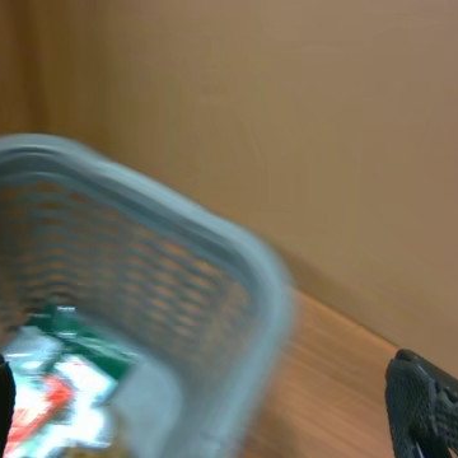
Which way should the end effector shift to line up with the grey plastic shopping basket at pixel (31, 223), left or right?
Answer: left
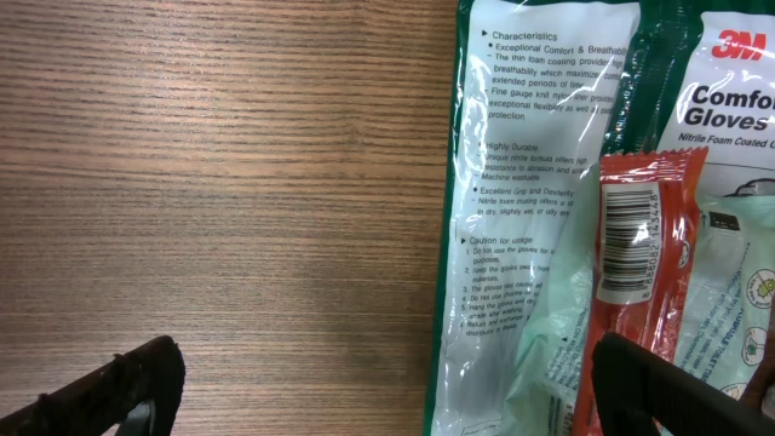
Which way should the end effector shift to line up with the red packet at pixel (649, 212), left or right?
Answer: right
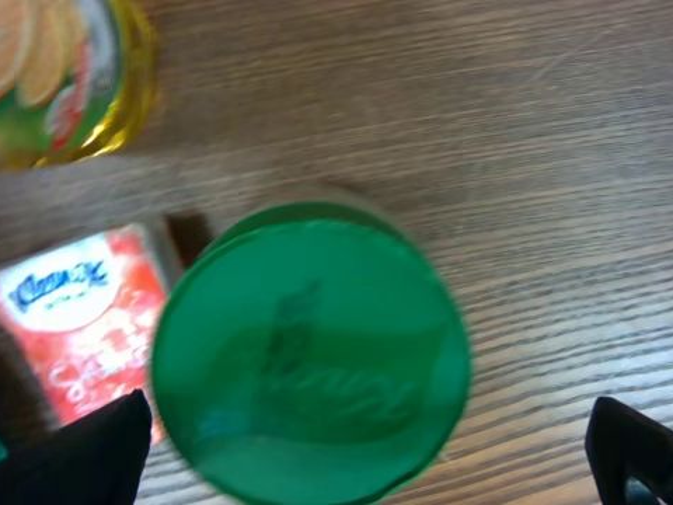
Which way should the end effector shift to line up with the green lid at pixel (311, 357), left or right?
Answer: left
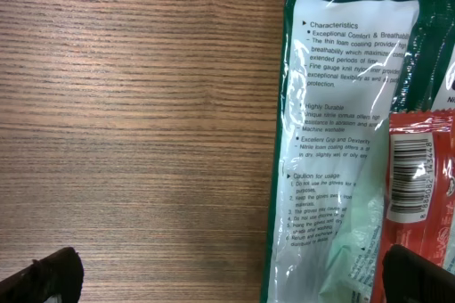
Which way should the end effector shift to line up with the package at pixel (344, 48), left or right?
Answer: right
